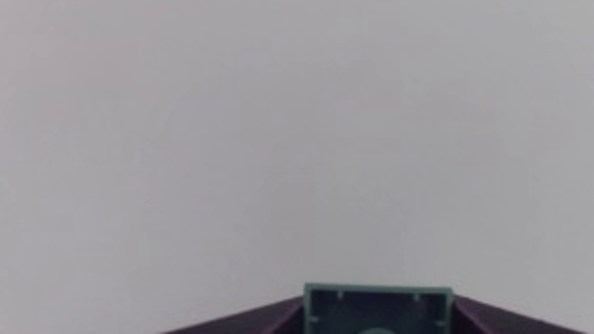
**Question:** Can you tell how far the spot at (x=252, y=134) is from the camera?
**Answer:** Approximately 165 millimetres.

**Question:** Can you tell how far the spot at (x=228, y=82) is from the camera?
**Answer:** Approximately 172 millimetres.

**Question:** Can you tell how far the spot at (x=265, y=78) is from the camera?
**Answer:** Approximately 171 millimetres.

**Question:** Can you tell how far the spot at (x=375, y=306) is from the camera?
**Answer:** Approximately 91 millimetres.

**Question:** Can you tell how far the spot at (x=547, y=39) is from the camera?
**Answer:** Approximately 168 millimetres.

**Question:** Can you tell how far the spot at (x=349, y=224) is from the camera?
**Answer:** Approximately 153 millimetres.

